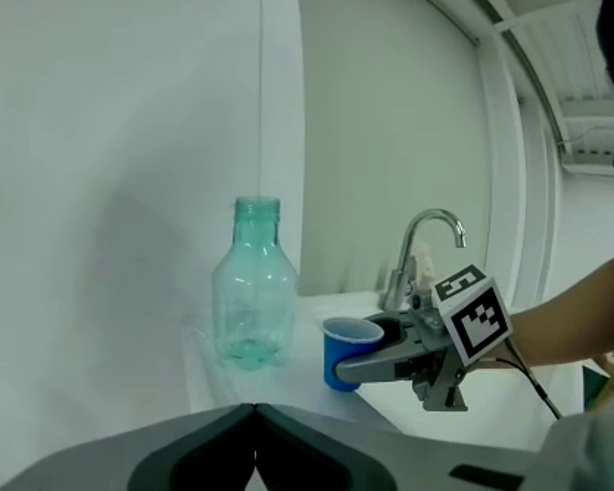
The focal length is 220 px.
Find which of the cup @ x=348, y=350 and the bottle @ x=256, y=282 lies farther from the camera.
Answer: The bottle.
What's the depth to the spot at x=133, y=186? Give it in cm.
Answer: 31.1 cm.
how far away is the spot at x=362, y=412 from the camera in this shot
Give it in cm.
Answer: 22.1 cm.
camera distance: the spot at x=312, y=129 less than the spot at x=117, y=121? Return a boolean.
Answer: False
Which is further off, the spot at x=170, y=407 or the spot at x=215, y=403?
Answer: The spot at x=170, y=407.
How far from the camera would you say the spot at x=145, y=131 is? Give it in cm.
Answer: 31.6 cm.
